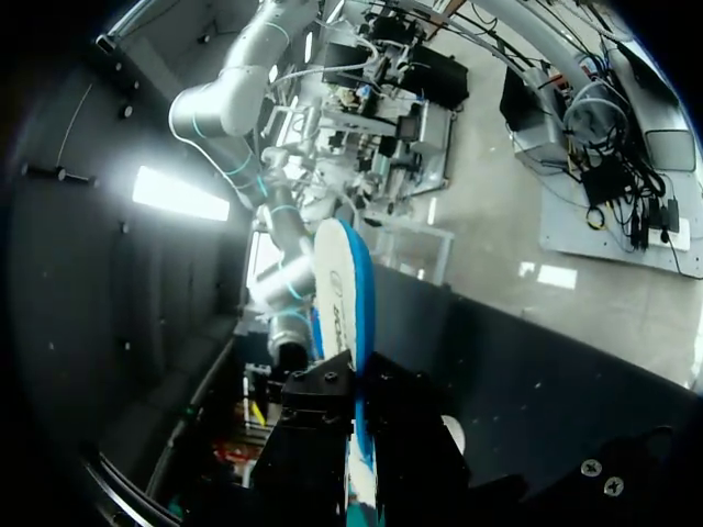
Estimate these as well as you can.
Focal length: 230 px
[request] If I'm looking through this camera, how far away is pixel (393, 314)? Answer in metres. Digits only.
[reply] 0.52
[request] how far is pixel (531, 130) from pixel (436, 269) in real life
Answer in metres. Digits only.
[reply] 1.18
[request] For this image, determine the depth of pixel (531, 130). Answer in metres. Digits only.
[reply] 0.54
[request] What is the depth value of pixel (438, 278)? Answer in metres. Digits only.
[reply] 1.56
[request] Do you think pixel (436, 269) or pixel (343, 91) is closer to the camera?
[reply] pixel (436, 269)
